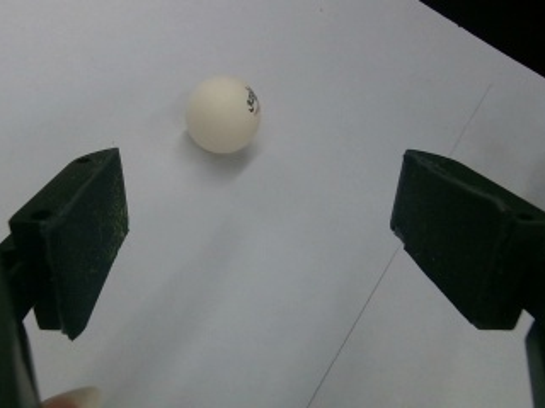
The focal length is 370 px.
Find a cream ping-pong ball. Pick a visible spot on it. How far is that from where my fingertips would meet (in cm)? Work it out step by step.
Where the fingertips would meet: pixel (252, 187), depth ≈ 10.8 cm
Cream ping-pong ball: pixel (222, 111), depth ≈ 17.9 cm
Forward = object depth − fingertip depth = 17.9 − 10.8 = 7.1 cm
Right of the fingertips ≈ -1.2 cm
Down from the fingertips ≈ -4.0 cm
Total distance = √(forward² + right² + down²) = √(7.1² + (-1.2)² + (-4.0)²) = 8.2 cm
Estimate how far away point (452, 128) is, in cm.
27.2
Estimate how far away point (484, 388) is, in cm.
17.5
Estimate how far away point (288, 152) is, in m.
0.221
